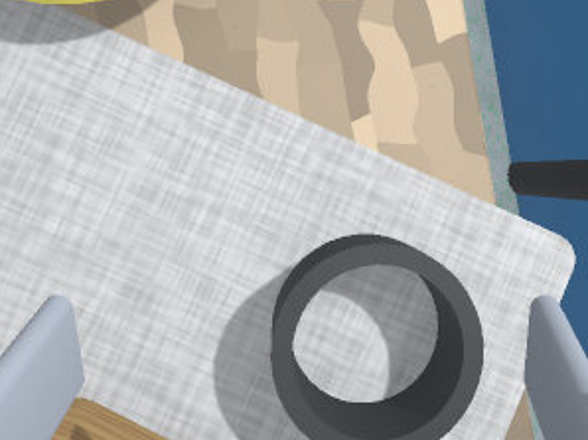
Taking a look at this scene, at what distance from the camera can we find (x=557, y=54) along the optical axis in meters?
0.89

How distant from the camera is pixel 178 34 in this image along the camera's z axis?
33.3 cm

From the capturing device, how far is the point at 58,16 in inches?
13.02

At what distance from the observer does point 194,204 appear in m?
0.34

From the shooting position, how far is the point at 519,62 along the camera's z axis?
102.6 cm

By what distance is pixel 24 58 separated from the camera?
332 mm

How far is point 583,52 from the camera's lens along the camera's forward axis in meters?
0.81
